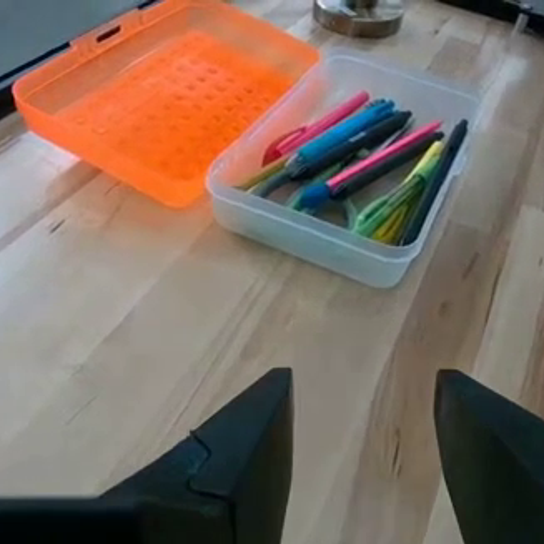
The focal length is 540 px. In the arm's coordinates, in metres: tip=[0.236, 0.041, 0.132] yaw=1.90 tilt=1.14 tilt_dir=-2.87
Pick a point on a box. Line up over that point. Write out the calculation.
Box: pixel (336, 175)
Spot straight below the gripper: below the image
Error right in the image ≈ 0.009 m
Error up in the image ≈ 0.246 m
Image right, in the arm's axes = (cos(yaw), sin(yaw)) = (cos(1.90), sin(1.90)) = (-0.323, 0.946)
Image up, in the arm's axes = (-sin(yaw), cos(yaw)) = (-0.946, -0.323)
Move = error right × image right + error up × image up = 0.009 × (-0.323, 0.946) + 0.246 × (-0.946, -0.323) = (-0.236, -0.071) m
Goal = tip + move = (0.236, 0.041) + (-0.236, -0.071) = (0.000, -0.030) m
Length of the move = √((-0.236)² + (-0.071)²) = 0.246 m
Lined up to begin with (within 0.02 m)? 0.246 ≥ 0.02, so no
